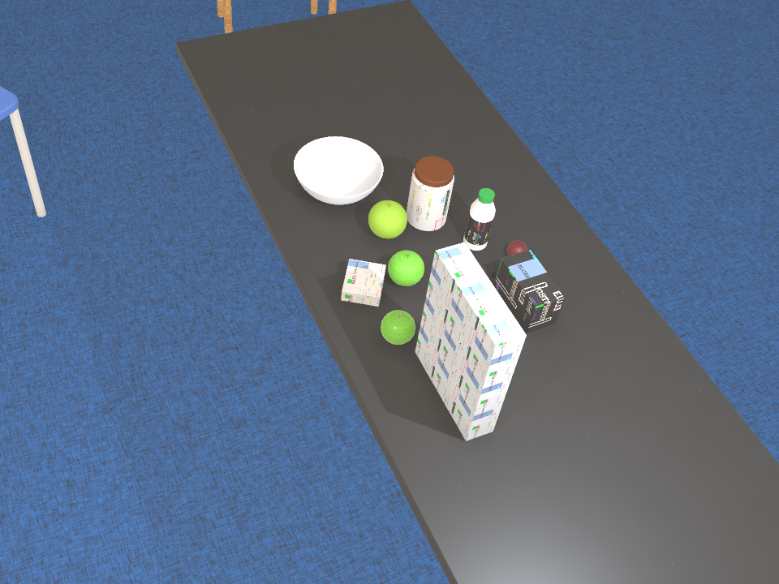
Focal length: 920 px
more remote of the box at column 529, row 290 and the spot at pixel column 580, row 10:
spot at pixel column 580, row 10
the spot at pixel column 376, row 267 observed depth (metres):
1.73
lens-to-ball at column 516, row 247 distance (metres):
1.79
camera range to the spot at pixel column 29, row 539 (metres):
2.28
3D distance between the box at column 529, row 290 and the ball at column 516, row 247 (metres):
0.15
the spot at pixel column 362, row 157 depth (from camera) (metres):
1.91
